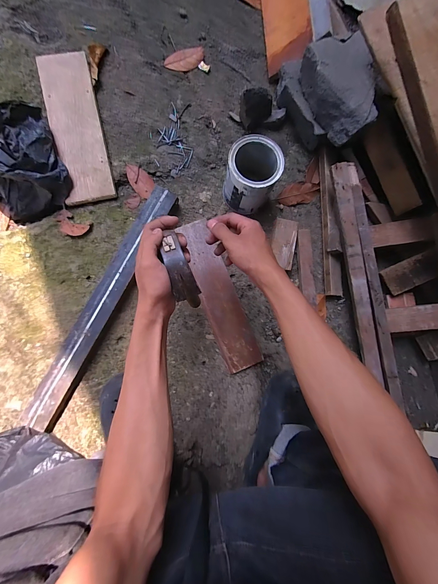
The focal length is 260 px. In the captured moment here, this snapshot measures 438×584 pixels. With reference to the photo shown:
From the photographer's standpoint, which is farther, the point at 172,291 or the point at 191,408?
the point at 191,408

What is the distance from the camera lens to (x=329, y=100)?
0.530 m

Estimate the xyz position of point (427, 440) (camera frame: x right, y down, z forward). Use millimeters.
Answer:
(473, 337, 593)

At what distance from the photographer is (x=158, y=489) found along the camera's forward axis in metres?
0.293

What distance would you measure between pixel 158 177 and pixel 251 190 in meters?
0.252

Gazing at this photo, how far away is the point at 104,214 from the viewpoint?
609 millimetres

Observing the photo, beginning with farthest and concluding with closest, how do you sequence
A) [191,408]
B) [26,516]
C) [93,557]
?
[191,408] > [26,516] > [93,557]

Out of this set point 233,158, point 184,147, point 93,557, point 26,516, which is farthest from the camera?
point 184,147

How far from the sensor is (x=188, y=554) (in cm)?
32.1

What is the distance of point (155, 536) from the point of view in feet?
0.917

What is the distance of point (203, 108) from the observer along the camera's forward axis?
65.2 cm

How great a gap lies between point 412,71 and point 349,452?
1.949ft

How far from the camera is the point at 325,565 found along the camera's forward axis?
27.6cm

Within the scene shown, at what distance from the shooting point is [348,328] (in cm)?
61.8

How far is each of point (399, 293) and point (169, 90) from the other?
73.7 centimetres

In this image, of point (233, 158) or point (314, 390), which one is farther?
point (233, 158)

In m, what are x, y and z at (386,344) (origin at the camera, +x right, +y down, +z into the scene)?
(0.353, 0.111, 0.551)

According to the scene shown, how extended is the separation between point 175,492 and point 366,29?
1049 millimetres

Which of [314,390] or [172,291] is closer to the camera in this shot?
[314,390]

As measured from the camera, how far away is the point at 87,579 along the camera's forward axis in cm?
20.9

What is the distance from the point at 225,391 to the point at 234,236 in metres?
0.377

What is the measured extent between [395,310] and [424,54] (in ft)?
1.621

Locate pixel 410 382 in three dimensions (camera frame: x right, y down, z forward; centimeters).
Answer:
(46.8, 22.2, 63.7)
